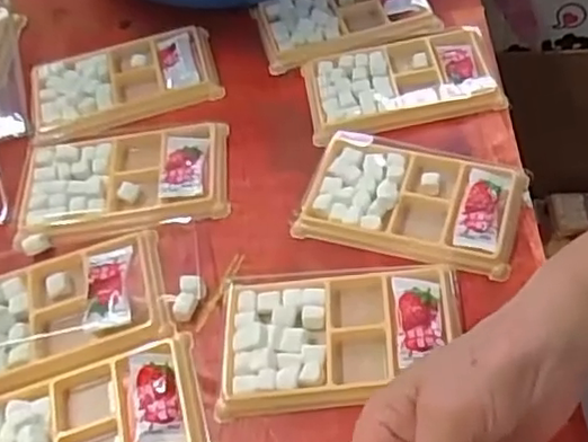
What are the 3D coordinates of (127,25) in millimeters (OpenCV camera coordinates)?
(-134, -163, 596)

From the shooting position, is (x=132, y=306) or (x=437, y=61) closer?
(x=132, y=306)

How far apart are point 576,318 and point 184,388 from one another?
0.222m

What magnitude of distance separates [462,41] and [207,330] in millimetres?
281

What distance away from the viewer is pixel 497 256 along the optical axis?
16.13 inches

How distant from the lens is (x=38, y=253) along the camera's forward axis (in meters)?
0.471

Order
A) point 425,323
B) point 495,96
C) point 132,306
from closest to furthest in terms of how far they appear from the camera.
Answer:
point 425,323, point 132,306, point 495,96

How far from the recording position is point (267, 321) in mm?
419

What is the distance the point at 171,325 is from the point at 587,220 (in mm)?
771

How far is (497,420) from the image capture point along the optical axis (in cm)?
26.9

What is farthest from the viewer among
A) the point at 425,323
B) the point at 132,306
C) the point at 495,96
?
the point at 495,96

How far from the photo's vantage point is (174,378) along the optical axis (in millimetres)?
409

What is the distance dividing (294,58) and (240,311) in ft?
0.689

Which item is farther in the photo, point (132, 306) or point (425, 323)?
point (132, 306)

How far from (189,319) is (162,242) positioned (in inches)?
2.31

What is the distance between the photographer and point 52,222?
480 mm

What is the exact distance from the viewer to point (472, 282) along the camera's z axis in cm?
41.4

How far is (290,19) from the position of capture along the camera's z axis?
556 mm

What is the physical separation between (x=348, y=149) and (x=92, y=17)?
0.919ft

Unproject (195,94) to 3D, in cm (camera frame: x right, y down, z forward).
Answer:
(-7.0, -9.5, 52.9)

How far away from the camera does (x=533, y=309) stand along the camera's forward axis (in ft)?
0.940

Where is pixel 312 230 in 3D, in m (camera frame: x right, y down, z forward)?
(0.014, 0.005, 0.448)
